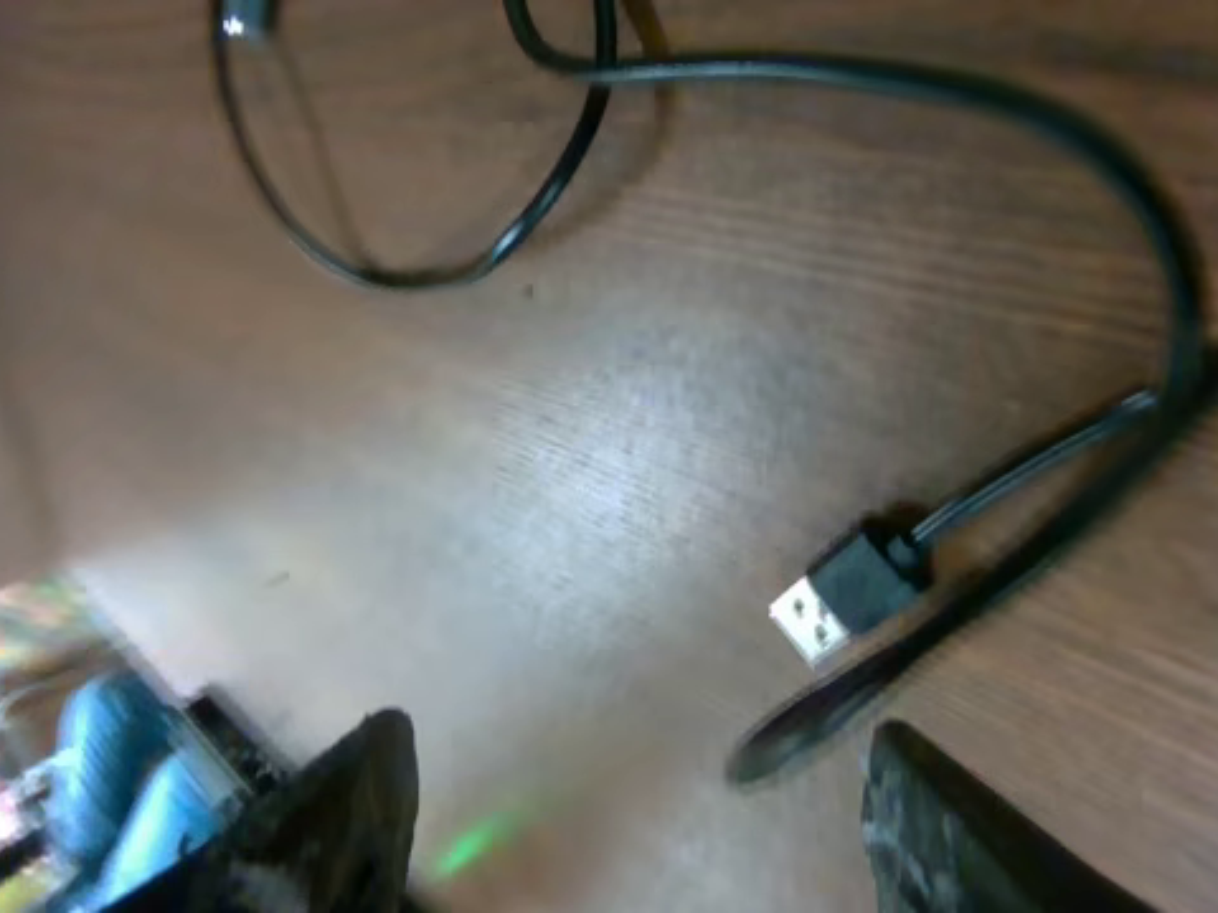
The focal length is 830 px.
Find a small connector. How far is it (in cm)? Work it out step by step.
Pixel: (866, 582)
Edge pixels: (827, 553), (882, 623)
Size in the image = √((882 − 827)² + (623 − 553)²) = 89 px
Real size ≈ 1.4 cm
Distance from the camera = focal length × real size / size in the image = 830 × 1.4 / 89 = 13.1 cm
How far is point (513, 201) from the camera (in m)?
0.170
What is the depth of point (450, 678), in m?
0.259
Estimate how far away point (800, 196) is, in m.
0.125
